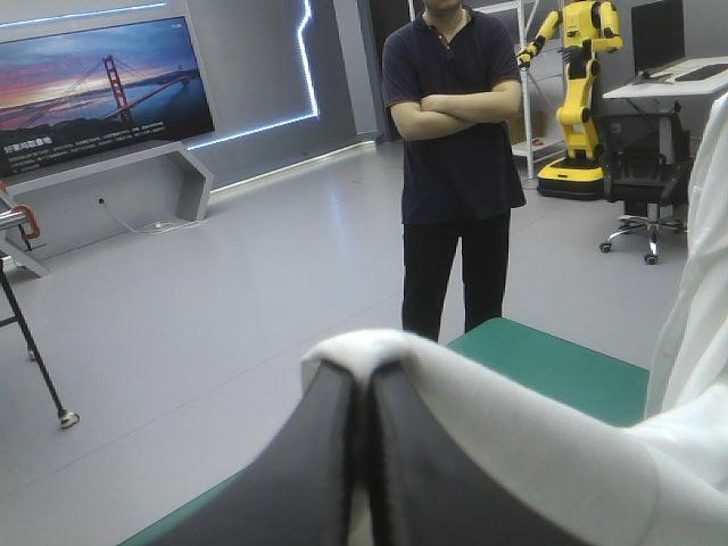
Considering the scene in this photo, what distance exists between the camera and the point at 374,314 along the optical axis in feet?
10.059

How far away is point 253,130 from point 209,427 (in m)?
3.926

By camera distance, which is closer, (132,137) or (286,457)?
(286,457)

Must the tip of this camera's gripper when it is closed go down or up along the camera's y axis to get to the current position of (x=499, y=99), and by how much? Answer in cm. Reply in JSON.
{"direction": "up", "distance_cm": 44.9}

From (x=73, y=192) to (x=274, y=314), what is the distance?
8.762 feet

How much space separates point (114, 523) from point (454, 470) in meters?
2.323

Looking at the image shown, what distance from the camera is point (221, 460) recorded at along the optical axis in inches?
87.03

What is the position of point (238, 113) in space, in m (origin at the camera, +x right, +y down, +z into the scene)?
(-1.218, -1.330, 5.670)

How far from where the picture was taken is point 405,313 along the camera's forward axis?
82.84 inches

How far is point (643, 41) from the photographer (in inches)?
149.22

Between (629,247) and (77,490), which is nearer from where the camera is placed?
(77,490)

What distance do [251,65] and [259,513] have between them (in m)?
5.953

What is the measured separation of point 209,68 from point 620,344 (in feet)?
14.598

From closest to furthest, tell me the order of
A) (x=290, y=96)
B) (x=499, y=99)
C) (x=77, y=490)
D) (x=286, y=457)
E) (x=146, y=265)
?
(x=286, y=457) < (x=499, y=99) < (x=77, y=490) < (x=146, y=265) < (x=290, y=96)

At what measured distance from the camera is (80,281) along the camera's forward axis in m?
4.404

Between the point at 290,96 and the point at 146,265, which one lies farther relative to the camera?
the point at 290,96

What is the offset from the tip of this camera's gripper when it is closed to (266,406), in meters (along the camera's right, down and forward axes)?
(-0.408, 0.678, 2.353)

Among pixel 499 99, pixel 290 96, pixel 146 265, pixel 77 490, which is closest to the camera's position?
pixel 499 99

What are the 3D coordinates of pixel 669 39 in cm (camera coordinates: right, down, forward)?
(212.2, -141.3, 389.4)

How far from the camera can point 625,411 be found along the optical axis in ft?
2.990

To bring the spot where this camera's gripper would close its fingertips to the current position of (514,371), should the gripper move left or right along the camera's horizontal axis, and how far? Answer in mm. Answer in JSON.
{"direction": "right", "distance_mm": 291}

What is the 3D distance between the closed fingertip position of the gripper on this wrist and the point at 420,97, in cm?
165.1

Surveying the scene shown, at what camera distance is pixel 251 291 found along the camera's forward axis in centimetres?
365.4

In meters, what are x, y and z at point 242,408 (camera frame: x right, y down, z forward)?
(-0.515, 0.725, 2.493)

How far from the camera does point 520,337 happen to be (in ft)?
3.839

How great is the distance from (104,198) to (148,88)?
110.6cm

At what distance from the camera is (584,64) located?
3.991m
